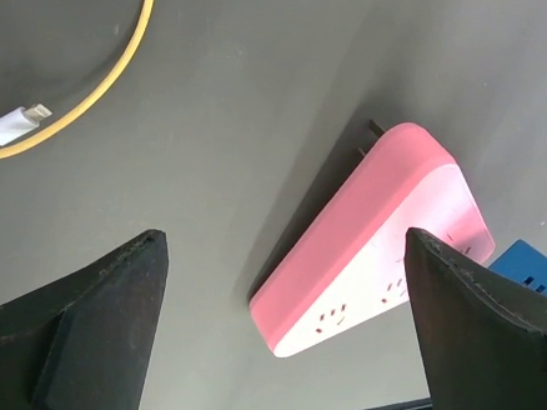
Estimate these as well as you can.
Prompt: How far forward of the tool tip is the white connector seen at [20, 121], along the tool axis? I need it in cm. Round it.
Response: 3 cm

Prompt: How far do I need to slide sideways to line up with the white connector seen at [20, 121]? I need it in cm. Round it.
Response: Left 9 cm

